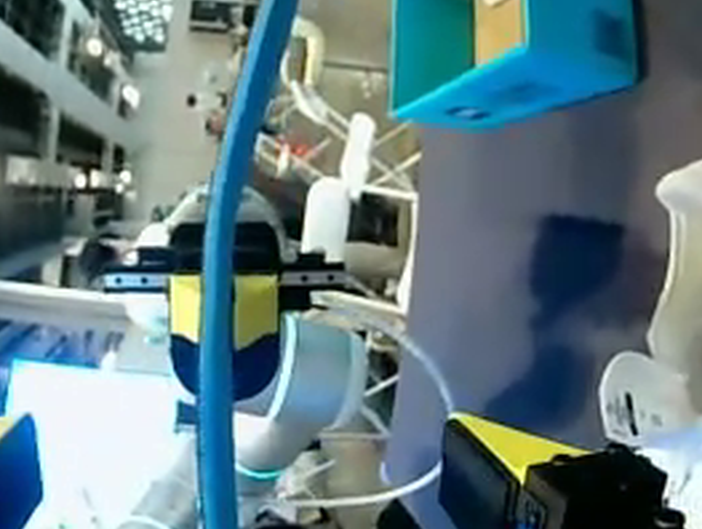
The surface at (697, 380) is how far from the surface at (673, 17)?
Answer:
Around 0.3 m
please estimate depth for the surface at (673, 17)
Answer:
Around 0.4 m
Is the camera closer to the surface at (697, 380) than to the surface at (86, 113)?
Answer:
Yes
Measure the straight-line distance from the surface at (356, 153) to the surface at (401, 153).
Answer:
Around 0.6 m
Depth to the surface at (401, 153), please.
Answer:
Around 3.3 m
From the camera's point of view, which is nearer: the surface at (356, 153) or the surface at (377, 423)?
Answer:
The surface at (356, 153)
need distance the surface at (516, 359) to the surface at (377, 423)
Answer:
Around 2.6 m
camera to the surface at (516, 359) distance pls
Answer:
Around 0.7 m
